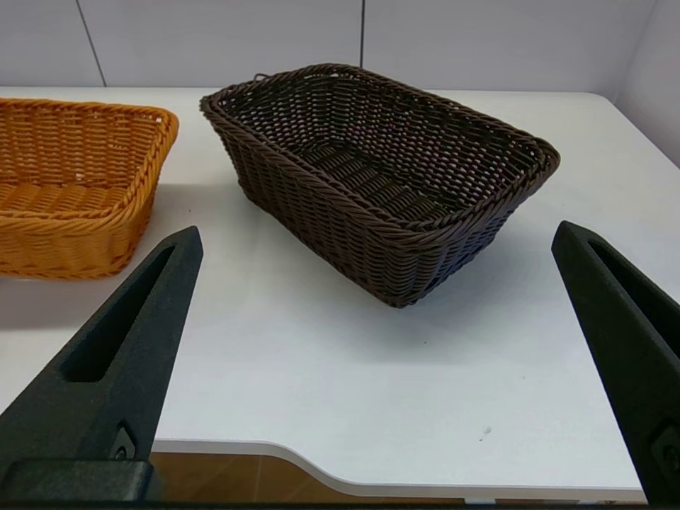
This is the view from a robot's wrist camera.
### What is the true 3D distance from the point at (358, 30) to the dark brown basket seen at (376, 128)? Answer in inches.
9.7 inches.

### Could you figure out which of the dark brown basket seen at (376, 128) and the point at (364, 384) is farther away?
The dark brown basket seen at (376, 128).

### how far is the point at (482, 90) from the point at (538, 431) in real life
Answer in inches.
22.1 inches.

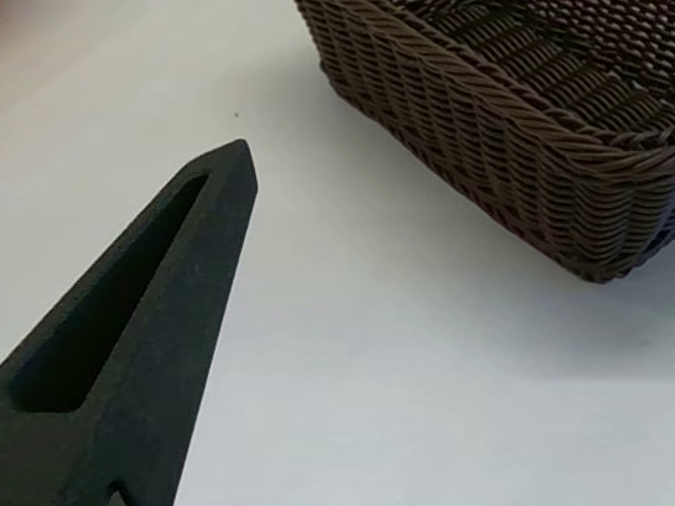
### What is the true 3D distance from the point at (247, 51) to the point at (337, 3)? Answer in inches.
6.4 inches.

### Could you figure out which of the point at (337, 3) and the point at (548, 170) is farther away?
The point at (337, 3).

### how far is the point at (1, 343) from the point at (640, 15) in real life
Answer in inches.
13.5 inches.

